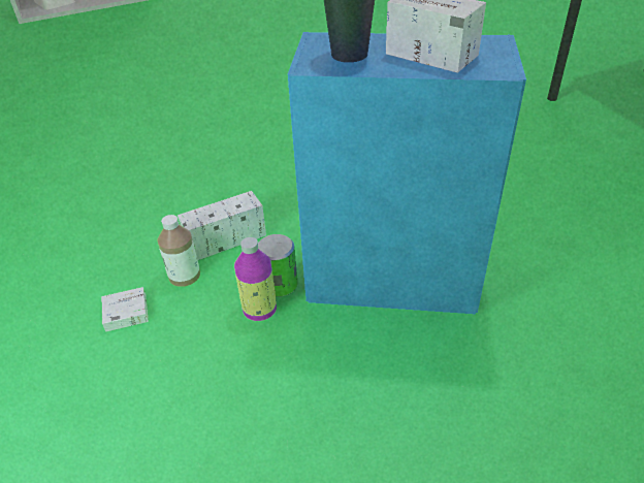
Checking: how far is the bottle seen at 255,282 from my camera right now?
106.6 centimetres
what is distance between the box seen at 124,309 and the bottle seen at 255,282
27.9 centimetres
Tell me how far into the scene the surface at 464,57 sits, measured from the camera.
83.1 centimetres
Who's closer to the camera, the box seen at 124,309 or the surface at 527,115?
the box seen at 124,309
